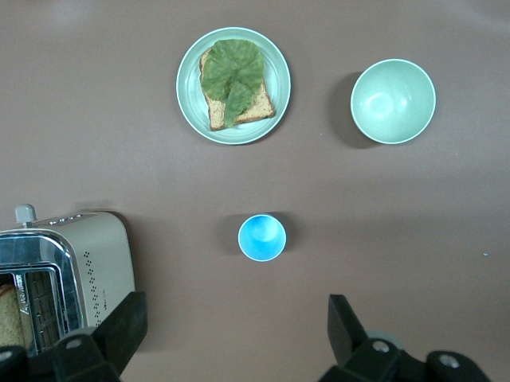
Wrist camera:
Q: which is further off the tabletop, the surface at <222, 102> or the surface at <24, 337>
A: The surface at <24, 337>
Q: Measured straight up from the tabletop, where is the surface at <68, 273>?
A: About 0.184 meters
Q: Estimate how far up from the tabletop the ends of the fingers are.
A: About 0.414 meters
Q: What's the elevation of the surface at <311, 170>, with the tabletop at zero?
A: About 0.000 meters
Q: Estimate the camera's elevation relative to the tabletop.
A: About 0.571 meters
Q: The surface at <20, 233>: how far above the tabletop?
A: About 0.182 meters
